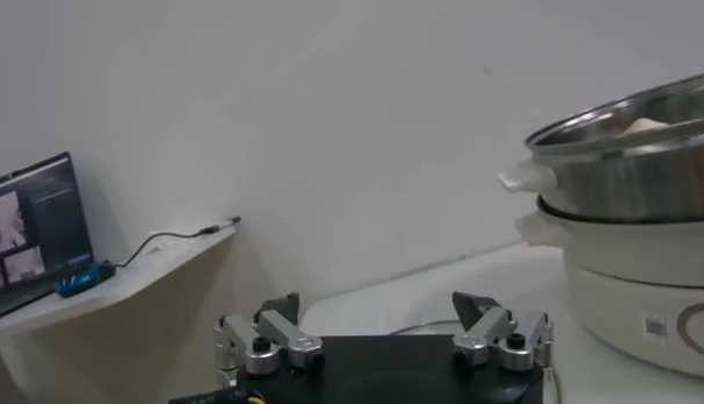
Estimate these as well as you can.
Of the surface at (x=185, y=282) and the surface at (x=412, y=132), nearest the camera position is the surface at (x=412, y=132).
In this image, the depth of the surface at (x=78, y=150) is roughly 836 millimetres.
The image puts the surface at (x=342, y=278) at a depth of 801 millimetres.
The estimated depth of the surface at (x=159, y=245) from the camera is 749 millimetres.
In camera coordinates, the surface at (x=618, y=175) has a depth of 297 millimetres.
